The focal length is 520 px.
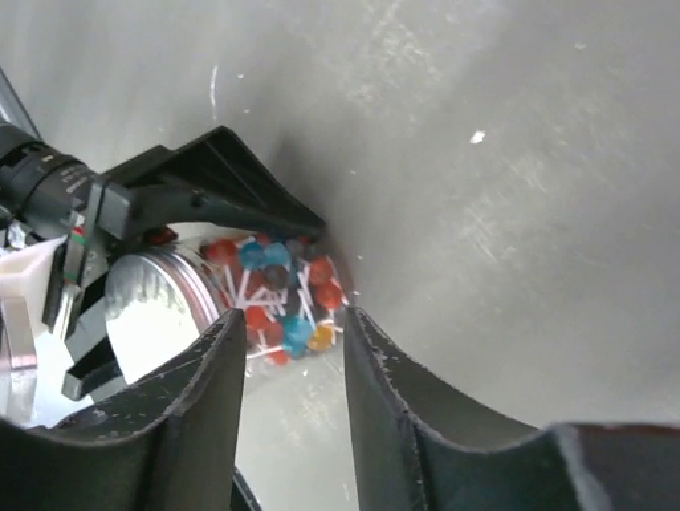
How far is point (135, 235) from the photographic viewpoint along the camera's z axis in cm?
21.5

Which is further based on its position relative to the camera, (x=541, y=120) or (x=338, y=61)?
(x=338, y=61)

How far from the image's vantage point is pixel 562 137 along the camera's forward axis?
0.211 m

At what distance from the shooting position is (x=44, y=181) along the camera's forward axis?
25.4 centimetres

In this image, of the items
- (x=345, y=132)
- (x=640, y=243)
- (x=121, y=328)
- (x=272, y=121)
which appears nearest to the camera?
(x=640, y=243)

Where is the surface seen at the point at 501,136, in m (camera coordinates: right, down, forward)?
(0.069, -0.051, 0.225)

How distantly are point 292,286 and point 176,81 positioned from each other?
0.180 metres

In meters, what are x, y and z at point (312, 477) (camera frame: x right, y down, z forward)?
(-0.019, 0.146, 0.343)

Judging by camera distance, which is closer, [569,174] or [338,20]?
[569,174]

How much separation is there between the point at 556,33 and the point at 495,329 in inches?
5.03

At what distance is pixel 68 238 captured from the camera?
0.221 meters

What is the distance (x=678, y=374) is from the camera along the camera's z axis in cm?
20.4

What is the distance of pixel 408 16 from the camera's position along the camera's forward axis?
9.44 inches

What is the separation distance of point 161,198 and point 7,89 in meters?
0.443

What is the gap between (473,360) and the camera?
255mm

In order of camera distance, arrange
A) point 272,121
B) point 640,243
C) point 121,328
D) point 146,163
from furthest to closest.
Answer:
1. point 272,121
2. point 121,328
3. point 146,163
4. point 640,243

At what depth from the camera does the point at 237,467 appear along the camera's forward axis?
395 mm

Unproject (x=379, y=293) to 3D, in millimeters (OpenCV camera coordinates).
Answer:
(21, 20, 281)

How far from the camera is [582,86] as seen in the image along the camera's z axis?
0.203 meters

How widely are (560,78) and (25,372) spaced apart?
0.234 meters

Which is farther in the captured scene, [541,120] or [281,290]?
[281,290]

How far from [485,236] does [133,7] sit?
303 millimetres

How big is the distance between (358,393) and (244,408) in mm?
291
